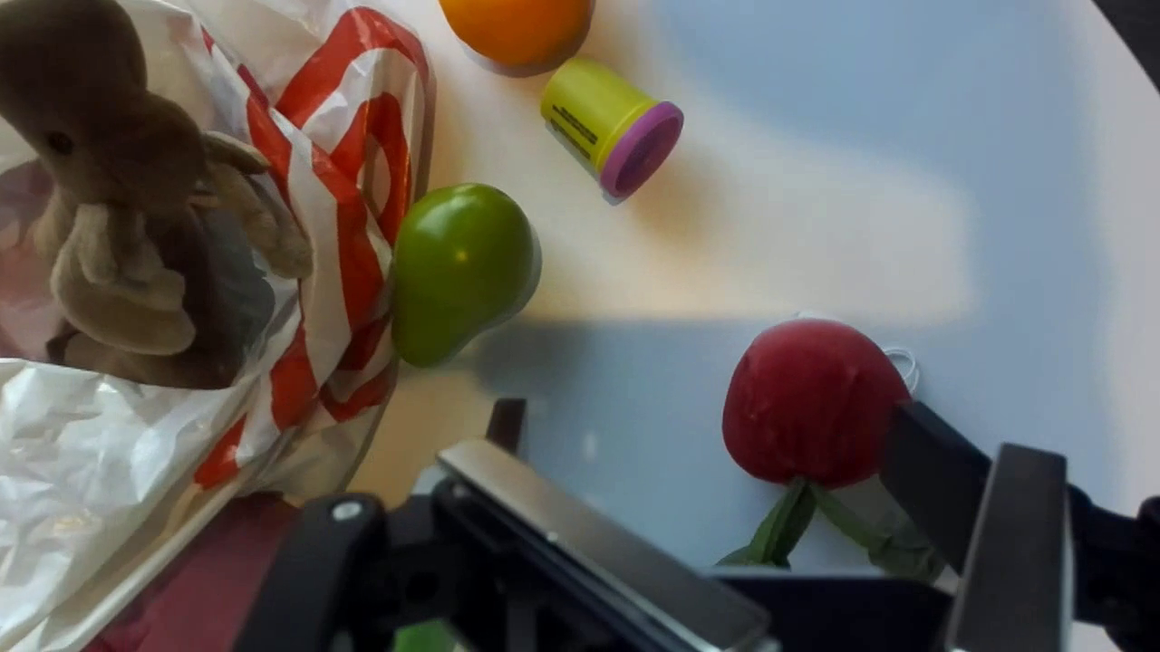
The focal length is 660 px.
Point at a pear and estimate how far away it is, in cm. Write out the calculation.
Pixel: (462, 273)
Edge pixels: (466, 184), (466, 345)
Size in the image = 345 - 184 = 161 px
Actual size: about 8.0 cm
Depth = focal length * actual size / size in the image = 660 * 8.0 / 161 = 32.8 cm
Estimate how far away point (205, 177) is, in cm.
25.3
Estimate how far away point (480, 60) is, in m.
0.35
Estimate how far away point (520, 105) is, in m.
0.35
